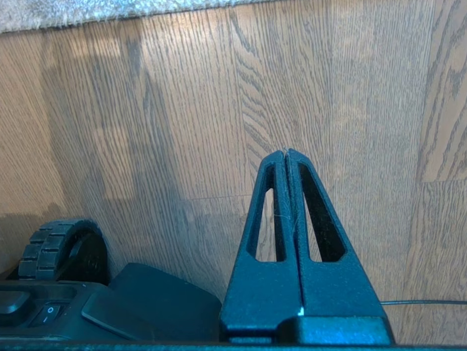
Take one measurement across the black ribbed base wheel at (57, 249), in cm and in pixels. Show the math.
Physical size ≈ 12.2 cm
Endpoints: (25, 248), (106, 252)
Size in the image = √((106 − 25)² + (252 − 248)²) = 81 px
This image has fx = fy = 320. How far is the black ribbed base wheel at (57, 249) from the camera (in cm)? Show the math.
Depth = focal length × physical size ÷ size in the image = 320 × 12.2 ÷ 81 = 48.2 cm
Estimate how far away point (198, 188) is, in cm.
50.4
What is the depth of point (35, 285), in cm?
37.1
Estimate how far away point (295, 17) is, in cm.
39.5
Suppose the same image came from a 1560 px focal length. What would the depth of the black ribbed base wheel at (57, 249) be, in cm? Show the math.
Depth = focal length × physical size ÷ size in the image = 1560 × 12.2 ÷ 81 = 235.0 cm
